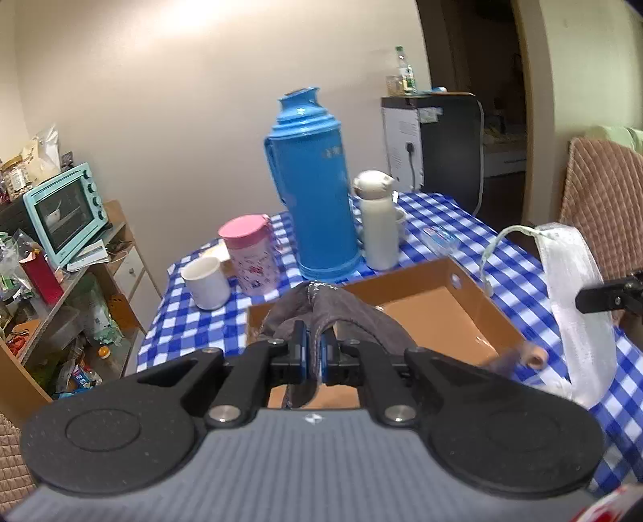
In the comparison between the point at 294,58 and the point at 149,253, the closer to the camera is the point at 294,58.
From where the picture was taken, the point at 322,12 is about 0.910 meters away.
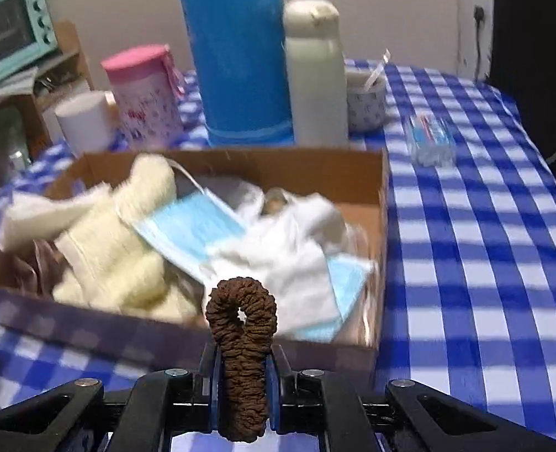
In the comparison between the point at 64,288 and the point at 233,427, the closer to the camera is the point at 233,427.
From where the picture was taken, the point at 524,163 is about 0.457 meters away.
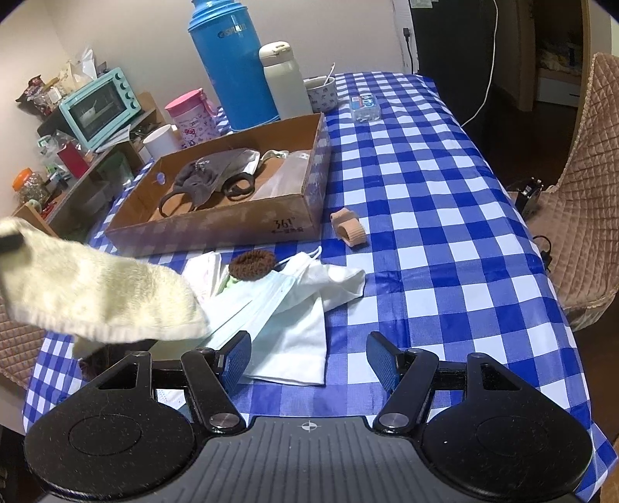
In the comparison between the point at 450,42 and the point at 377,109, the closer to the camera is the point at 377,109.
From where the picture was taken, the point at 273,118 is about 0.546 meters away.
